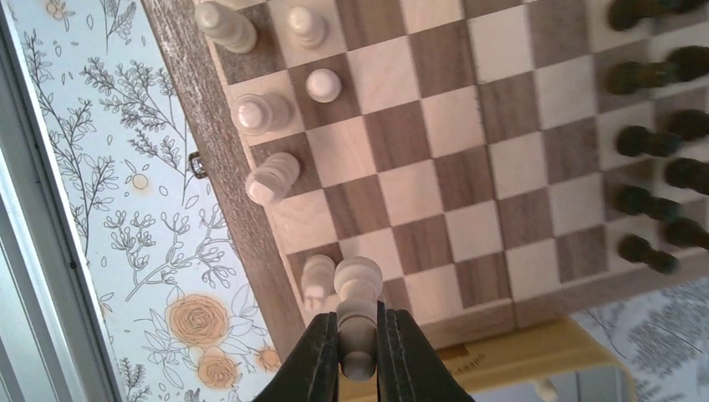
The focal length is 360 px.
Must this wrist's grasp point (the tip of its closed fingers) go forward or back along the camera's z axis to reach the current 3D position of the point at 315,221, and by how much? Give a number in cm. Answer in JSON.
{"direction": "forward", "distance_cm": 9.9}

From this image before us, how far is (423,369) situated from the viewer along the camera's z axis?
0.062 metres

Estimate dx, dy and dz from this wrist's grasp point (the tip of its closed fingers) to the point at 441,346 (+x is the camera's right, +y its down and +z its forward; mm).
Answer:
(50, 53, 123)

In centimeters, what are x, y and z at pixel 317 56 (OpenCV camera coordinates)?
(-1.9, -7.1, 17.2)

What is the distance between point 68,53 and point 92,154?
0.054 m

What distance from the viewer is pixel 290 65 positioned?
0.173 meters

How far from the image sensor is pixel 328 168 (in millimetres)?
187

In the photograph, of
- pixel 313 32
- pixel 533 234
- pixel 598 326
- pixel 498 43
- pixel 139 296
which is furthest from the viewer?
pixel 598 326

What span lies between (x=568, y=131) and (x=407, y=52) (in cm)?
9.5

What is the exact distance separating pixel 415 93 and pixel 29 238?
0.785ft

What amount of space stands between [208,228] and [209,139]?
62 mm

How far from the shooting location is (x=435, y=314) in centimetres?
21.2

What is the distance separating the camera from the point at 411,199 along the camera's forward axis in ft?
0.633

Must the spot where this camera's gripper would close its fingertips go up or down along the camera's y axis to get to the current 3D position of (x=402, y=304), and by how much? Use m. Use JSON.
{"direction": "down", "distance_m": 0.025}

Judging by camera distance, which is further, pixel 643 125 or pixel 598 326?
pixel 598 326

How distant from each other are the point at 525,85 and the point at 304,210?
0.426ft

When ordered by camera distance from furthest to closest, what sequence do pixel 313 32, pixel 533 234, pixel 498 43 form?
pixel 533 234
pixel 498 43
pixel 313 32

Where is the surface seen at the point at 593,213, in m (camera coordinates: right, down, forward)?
(0.133, 0.005, 0.200)

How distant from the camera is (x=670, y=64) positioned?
16.0 centimetres

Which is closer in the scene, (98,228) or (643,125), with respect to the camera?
(643,125)

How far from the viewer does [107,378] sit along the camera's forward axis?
24.4cm

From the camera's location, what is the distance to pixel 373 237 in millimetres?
198

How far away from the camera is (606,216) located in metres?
0.201

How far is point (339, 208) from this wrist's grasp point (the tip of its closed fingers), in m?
0.103

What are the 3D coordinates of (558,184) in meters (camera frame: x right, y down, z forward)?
(0.110, -0.011, 0.194)

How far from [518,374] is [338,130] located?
16.2 centimetres
